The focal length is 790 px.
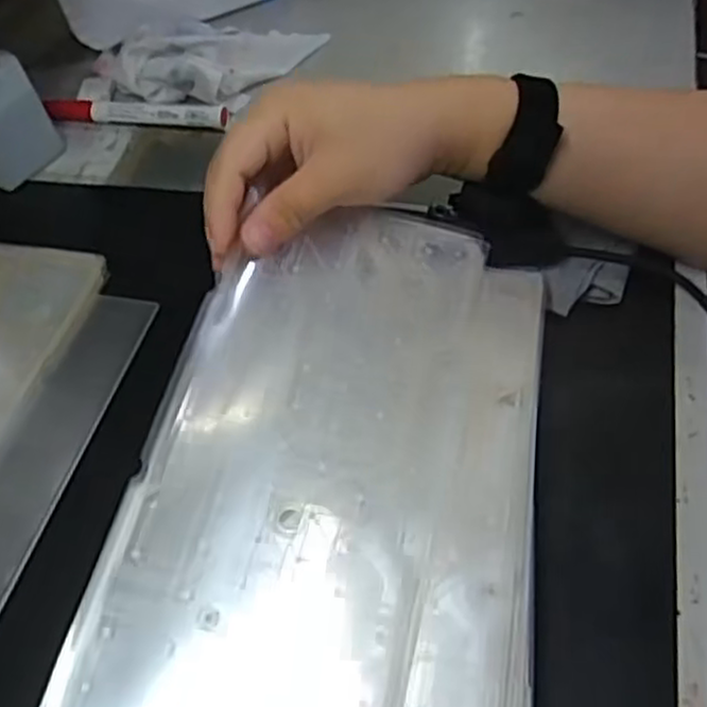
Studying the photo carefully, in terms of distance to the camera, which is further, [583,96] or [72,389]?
[72,389]

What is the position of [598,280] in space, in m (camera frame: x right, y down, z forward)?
(0.134, -0.040, 0.422)

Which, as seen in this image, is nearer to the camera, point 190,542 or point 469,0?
point 190,542

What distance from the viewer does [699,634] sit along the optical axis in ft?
1.074

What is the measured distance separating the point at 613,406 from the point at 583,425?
0.020m

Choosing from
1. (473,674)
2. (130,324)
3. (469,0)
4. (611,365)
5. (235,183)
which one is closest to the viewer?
(473,674)

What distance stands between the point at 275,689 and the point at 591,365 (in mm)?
216

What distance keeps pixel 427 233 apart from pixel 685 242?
0.463 feet

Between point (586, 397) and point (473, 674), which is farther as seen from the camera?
point (586, 397)

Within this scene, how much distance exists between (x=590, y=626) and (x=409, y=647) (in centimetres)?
7.9

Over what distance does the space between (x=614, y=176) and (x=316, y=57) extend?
30.0 cm

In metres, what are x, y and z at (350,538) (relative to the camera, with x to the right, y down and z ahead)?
(0.000, 0.075, 0.334)

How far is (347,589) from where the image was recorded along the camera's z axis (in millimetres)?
322

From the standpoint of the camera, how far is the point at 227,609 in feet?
1.058

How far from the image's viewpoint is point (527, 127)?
14.72 inches

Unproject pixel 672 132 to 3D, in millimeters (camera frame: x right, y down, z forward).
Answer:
(166, -115, 392)

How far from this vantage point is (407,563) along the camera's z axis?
1.072 ft

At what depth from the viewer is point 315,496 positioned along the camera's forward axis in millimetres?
345

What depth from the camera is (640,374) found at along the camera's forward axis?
1.314ft

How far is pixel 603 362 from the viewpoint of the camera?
1.337 feet

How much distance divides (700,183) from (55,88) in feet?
1.645

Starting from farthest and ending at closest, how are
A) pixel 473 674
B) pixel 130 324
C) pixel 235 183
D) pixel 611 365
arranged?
pixel 130 324 > pixel 611 365 > pixel 235 183 > pixel 473 674

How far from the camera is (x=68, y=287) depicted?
47.1 centimetres
